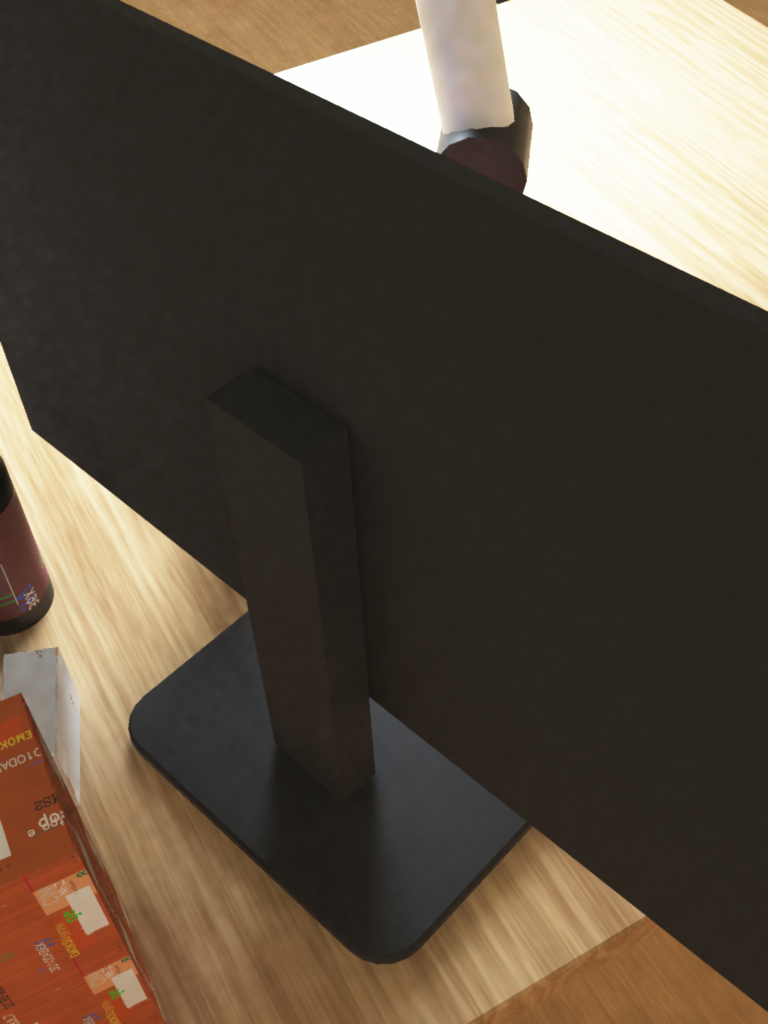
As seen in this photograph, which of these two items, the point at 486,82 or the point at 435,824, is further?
the point at 486,82

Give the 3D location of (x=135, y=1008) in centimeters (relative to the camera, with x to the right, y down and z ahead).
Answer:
(-11.2, 22.4, 54.7)

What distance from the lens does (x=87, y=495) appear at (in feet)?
2.736

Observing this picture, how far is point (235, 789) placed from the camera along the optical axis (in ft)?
2.200

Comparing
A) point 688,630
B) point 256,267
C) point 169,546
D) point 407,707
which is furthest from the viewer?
point 169,546

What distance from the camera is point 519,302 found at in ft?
1.173

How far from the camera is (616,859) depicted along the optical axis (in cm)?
52.7

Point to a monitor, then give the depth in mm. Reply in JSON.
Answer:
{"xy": [401, 487], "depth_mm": 471}

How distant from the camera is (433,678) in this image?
1.811 ft

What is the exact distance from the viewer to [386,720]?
696 millimetres

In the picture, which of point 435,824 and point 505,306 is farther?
point 435,824

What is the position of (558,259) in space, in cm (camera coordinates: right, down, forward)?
(4.8, -7.0, 33.5)

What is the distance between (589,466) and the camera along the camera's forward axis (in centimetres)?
38.0

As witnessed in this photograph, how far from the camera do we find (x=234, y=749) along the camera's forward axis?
0.687 metres

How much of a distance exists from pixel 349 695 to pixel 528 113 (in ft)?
1.743

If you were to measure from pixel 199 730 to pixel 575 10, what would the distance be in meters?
0.914

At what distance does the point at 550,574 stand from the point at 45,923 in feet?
0.763

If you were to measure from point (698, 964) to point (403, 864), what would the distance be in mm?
810
